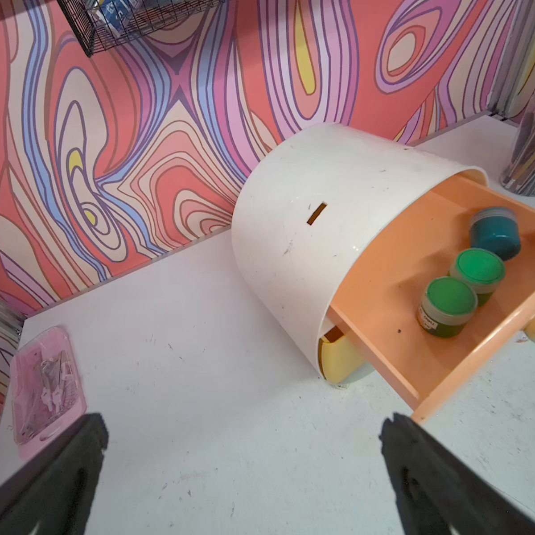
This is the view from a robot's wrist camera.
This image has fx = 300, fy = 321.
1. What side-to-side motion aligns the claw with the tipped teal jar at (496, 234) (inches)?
8.6 inches right.
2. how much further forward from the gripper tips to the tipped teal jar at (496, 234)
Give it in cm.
Approximately 17.7 centimeters.
